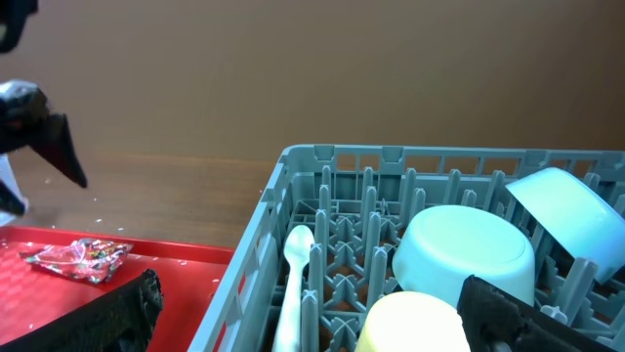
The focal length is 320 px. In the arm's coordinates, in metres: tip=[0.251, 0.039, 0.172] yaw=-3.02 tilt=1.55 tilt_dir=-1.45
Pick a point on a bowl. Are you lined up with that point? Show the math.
Bowl: pixel (571, 211)
Spot straight below the gripper: below the picture
Offset right in the picture ~ 0.226 m
Offset up in the picture ~ 0.165 m
Picture right, in the arm's axes = (cos(yaw), sin(yaw)) = (cos(-3.02), sin(-3.02)) = (-0.993, -0.121)
Picture up, in the arm's axes = (-sin(yaw), cos(yaw)) = (0.121, -0.993)
Move = offset right * picture right + offset up * picture up = 0.226 * (-0.993, -0.121) + 0.165 * (0.121, -0.993) = (-0.204, -0.191) m
New position = tip + move = (0.251, 0.039) + (-0.204, -0.191) = (0.047, -0.152) m
Length of the move = sqrt((-0.204)**2 + (-0.191)**2) = 0.279 m
Lined up (within 0.02 m)? 0.279 >= 0.02, so no
